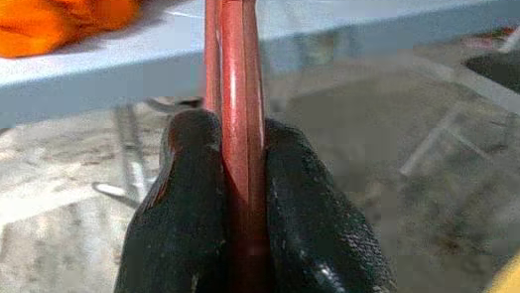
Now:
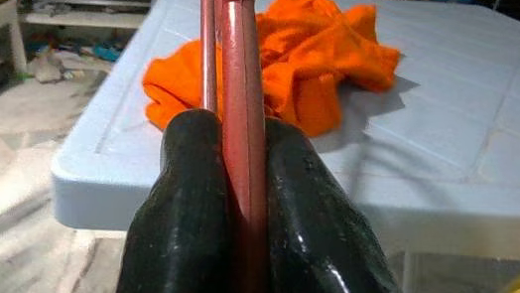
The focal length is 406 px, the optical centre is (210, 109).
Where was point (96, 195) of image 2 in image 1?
out of view
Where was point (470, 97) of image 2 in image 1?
out of view
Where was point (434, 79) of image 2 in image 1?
out of view
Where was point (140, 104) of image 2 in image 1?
out of view
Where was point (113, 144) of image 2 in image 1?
out of view
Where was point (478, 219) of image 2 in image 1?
hidden
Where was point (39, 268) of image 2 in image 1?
out of view
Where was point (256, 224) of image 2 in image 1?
on the gripper
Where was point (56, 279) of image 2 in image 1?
out of view
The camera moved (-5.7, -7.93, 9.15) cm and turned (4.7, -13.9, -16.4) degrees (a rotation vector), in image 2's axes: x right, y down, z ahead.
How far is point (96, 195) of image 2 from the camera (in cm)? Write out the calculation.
In image 1: out of view, so can't triangulate
Depth by eye ≈ 26.3 cm
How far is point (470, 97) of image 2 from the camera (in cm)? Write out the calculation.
In image 1: out of view, so can't triangulate
Depth by eye ≈ 45.9 cm
